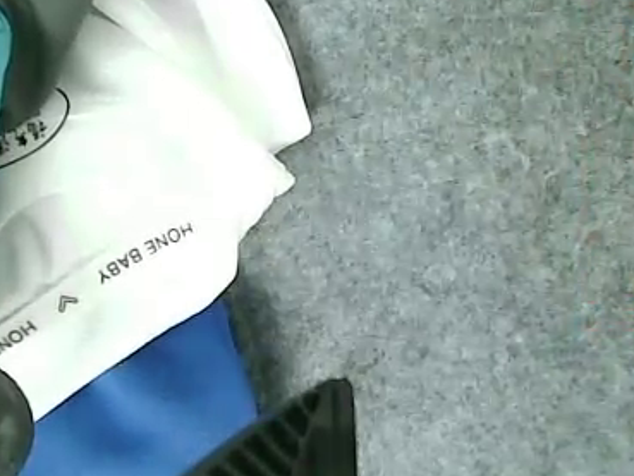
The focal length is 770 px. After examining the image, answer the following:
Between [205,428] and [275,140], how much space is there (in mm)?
79

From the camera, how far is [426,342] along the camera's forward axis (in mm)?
231

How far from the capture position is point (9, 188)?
0.639 ft

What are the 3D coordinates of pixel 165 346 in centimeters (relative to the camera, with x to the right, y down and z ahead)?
(-4.0, 2.9, 21.1)

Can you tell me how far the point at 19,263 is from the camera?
198 millimetres

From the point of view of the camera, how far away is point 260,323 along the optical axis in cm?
23.8

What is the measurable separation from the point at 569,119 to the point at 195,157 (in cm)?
10.2

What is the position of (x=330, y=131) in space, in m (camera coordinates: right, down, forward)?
(0.004, -0.030, 0.223)

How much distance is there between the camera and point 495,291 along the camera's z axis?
225 mm

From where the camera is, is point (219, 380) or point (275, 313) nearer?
point (219, 380)

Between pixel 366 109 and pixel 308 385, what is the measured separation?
0.086 metres

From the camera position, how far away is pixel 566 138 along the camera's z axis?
0.213 meters

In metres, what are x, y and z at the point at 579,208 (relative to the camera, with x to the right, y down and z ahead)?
(0.075, -0.009, 0.216)

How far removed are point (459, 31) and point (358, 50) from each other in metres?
0.028

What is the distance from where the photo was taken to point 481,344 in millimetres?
229

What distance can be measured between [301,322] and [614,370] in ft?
0.314

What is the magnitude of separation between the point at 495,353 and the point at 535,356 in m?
0.012

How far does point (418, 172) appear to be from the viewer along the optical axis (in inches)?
8.70

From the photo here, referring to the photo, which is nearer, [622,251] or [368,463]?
[622,251]

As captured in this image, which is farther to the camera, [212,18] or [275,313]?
[275,313]

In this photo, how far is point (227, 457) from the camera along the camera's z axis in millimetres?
107
